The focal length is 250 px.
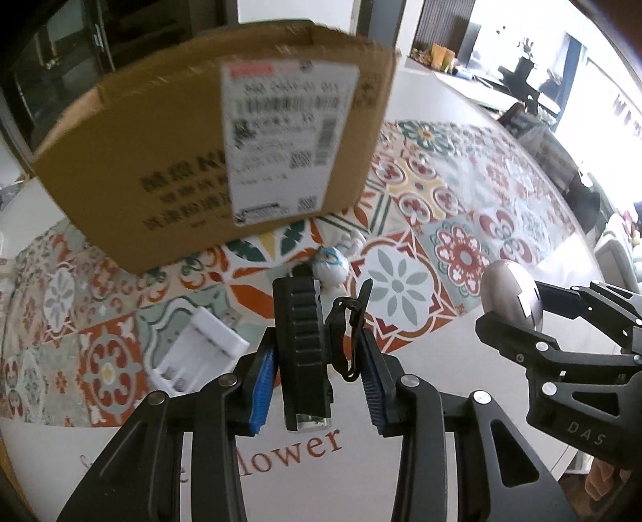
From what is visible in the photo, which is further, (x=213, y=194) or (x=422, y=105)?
(x=422, y=105)

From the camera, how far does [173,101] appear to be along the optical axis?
0.083m

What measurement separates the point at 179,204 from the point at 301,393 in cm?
13.9

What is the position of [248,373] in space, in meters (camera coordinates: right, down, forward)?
(-0.025, 0.036, 0.080)

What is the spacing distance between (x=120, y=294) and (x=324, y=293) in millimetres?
198

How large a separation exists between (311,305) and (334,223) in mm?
140

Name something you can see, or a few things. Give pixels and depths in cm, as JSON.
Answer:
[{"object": "white battery charger", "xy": [193, 357], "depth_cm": 16.2}, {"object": "cardboard box", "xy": [161, 160], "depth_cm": 10.9}]

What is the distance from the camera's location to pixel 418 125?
0.331m

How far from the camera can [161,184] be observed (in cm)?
12.3

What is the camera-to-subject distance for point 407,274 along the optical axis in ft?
0.697

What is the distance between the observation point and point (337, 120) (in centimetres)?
13.3

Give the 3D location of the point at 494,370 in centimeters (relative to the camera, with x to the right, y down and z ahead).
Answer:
(16.8, 9.3, 17.9)

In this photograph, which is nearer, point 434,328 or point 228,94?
point 228,94

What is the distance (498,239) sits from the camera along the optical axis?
0.242m

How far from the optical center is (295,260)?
0.210m

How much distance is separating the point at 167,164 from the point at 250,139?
2.04 inches

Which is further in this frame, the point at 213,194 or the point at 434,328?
the point at 434,328

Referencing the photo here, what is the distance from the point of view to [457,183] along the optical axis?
0.275m
